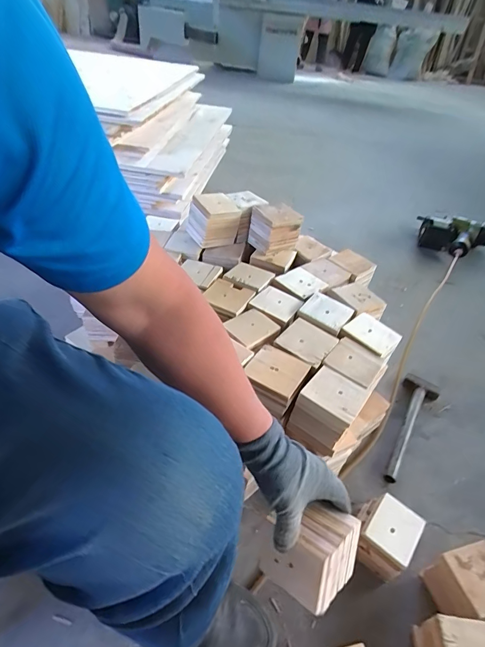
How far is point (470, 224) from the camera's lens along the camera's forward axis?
67.76 inches

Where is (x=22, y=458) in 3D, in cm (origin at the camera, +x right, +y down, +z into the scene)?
(-15.1, 9.2, 25.5)

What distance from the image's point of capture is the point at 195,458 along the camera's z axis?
0.830ft

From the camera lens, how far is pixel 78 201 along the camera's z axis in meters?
0.240

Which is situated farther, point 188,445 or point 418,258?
point 418,258

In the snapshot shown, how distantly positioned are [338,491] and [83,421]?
35.6cm

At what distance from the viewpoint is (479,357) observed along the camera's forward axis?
1095mm

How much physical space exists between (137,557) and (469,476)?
828 mm

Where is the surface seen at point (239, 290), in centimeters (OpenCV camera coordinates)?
(-0.7, -7.0, 77.9)

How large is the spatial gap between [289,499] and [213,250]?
0.593 metres

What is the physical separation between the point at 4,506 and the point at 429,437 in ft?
2.896

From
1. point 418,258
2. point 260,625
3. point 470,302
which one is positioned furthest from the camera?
point 418,258

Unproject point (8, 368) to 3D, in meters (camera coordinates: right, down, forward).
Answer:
(-0.186, 0.036, 0.296)

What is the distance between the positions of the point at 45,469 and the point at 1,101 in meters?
0.216

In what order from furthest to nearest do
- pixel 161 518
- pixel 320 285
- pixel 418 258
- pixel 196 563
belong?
1. pixel 418 258
2. pixel 320 285
3. pixel 196 563
4. pixel 161 518

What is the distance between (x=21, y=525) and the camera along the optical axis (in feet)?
0.816

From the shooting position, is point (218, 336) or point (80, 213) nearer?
point (80, 213)

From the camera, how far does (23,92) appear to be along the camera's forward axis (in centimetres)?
17.9

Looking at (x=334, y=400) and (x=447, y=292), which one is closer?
(x=334, y=400)

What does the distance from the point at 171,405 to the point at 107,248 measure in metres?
0.125

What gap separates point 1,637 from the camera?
1.787ft

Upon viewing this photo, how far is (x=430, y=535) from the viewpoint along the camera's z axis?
0.722 meters

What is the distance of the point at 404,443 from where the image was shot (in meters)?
0.834
